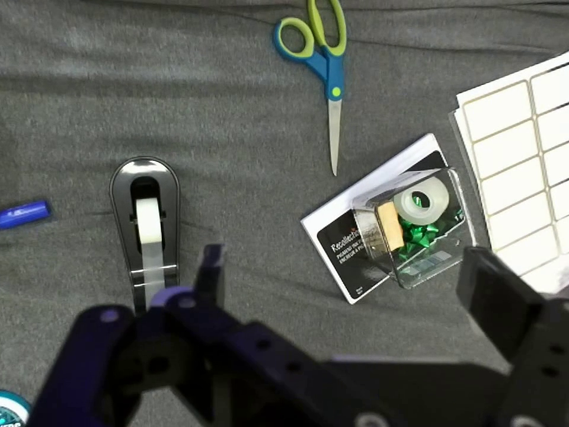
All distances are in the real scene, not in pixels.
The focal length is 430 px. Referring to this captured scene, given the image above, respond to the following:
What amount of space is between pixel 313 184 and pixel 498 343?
1.257 ft

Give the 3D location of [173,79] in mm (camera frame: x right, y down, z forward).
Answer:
(-114, -138, 443)

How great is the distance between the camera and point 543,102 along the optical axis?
59.2 cm

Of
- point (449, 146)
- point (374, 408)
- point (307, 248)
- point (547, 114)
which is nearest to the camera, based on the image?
point (374, 408)

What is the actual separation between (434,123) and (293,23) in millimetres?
214

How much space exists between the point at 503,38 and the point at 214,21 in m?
0.366

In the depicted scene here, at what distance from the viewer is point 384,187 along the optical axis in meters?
0.504

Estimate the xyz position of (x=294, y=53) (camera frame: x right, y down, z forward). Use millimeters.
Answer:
(10, -172, 471)

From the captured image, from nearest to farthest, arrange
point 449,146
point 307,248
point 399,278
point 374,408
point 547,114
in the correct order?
1. point 374,408
2. point 399,278
3. point 307,248
4. point 449,146
5. point 547,114

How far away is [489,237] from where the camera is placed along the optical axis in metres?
0.597

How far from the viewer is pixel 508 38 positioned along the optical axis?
1.844ft

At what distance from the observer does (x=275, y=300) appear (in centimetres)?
51.8

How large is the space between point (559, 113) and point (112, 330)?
669 millimetres

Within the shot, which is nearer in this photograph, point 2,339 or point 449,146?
point 2,339

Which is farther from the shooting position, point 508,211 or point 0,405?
point 508,211

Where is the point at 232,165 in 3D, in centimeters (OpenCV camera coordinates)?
(-5.8, -5.3, 47.8)

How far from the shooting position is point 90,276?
44.5cm

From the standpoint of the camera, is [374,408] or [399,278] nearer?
[374,408]

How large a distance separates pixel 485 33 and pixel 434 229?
257 millimetres

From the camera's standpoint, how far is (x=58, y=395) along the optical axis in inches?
3.14

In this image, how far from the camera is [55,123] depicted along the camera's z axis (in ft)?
1.361

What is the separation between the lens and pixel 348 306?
0.550 m

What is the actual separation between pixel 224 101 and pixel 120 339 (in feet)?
1.300
